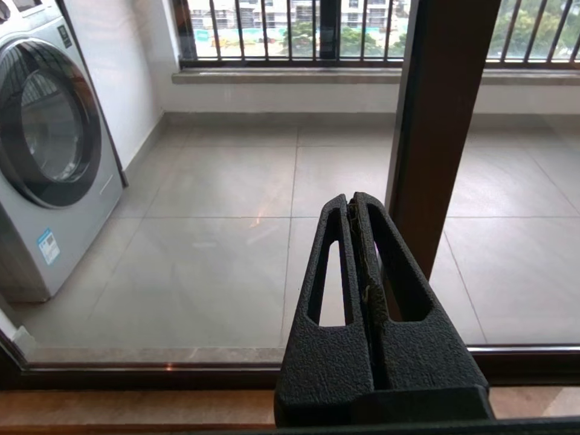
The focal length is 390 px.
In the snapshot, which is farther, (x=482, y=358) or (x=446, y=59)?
(x=482, y=358)

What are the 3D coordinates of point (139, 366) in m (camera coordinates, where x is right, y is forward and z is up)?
(-0.408, 1.076, -0.401)

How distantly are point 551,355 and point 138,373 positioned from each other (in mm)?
1077

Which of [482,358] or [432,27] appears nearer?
[432,27]

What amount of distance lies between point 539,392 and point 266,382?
733 mm

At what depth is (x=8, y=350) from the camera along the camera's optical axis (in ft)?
3.405

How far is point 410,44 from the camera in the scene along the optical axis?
0.490 m

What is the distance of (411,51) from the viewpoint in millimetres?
493

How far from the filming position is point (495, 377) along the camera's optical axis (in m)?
0.990

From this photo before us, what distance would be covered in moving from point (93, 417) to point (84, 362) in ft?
0.591

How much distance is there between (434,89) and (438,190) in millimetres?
164

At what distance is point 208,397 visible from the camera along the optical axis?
101.3cm

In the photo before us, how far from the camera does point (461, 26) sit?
0.454 m

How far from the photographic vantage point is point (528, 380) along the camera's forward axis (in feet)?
3.287

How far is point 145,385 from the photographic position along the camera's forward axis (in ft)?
3.451

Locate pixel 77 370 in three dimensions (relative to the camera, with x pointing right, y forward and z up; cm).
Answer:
(-57.0, 107.2, -40.8)
